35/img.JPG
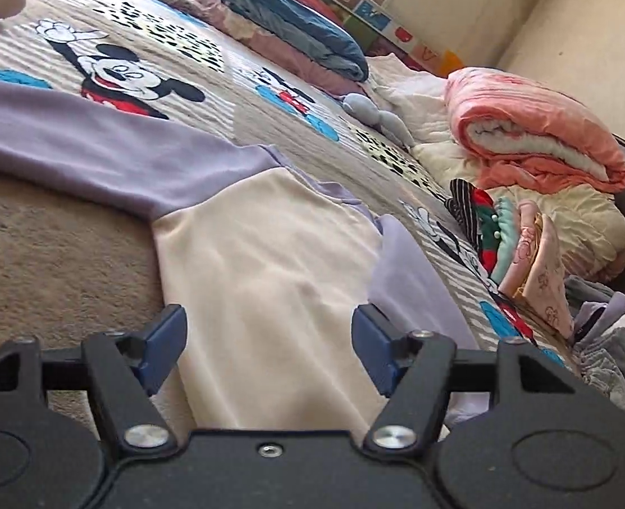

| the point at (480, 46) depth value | 183 cm |
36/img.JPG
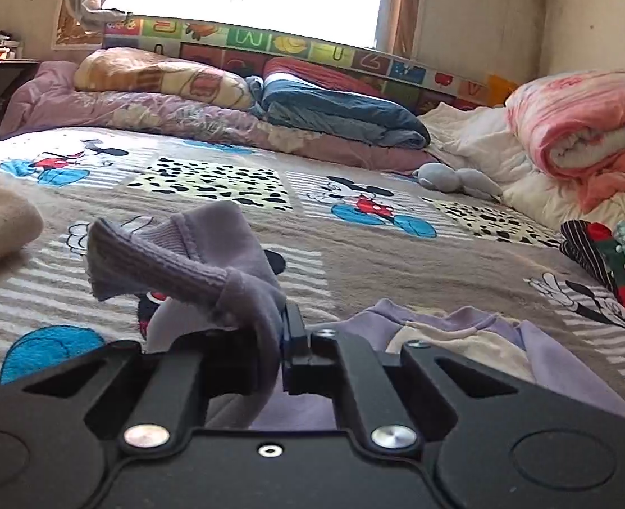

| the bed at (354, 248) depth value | 52 cm |
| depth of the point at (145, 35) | 138 cm |
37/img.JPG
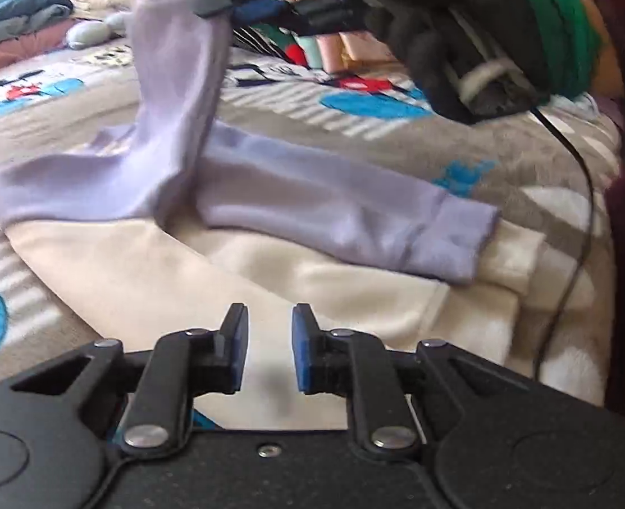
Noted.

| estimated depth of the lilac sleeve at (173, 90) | 27 cm |
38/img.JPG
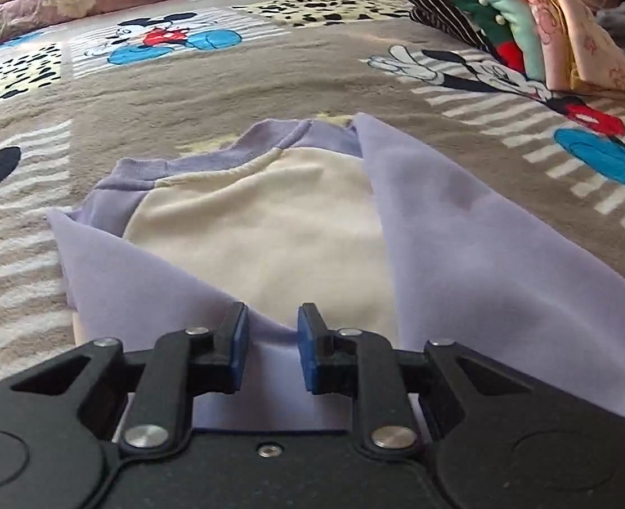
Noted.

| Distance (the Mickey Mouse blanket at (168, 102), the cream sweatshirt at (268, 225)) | 19 cm |
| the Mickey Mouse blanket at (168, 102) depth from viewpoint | 33 cm |
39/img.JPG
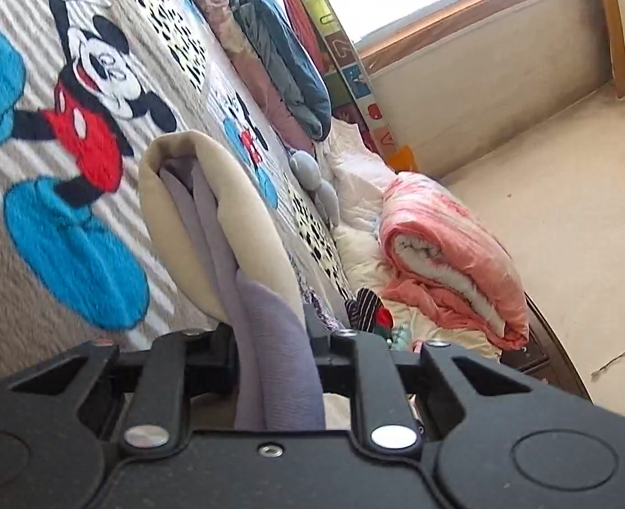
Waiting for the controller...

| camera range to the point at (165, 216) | 13 cm |
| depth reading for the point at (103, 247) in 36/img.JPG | 10 cm |
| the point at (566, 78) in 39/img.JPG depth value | 191 cm |
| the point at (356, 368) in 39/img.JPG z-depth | 9 cm |
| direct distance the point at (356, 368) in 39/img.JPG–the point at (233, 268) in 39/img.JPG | 5 cm |
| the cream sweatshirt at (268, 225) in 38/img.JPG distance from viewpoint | 22 cm |
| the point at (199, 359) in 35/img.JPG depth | 18 cm |
